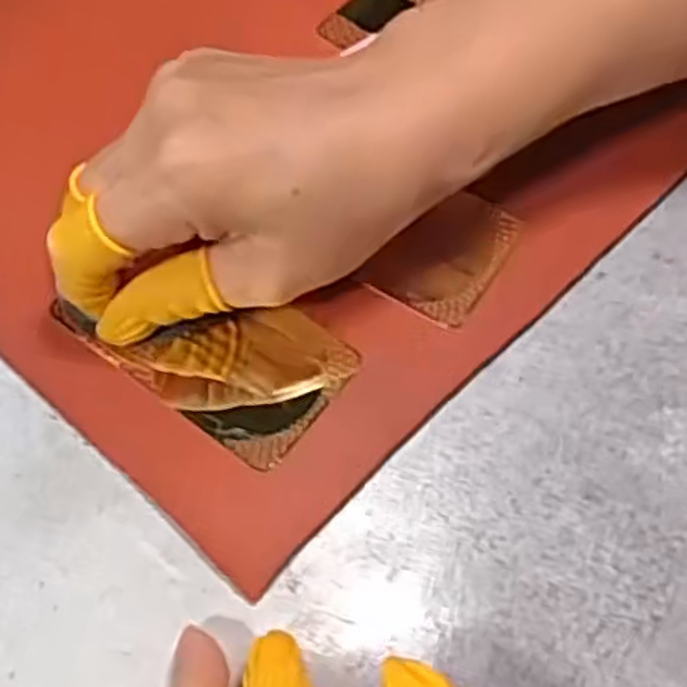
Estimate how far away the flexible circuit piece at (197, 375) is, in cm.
27.9
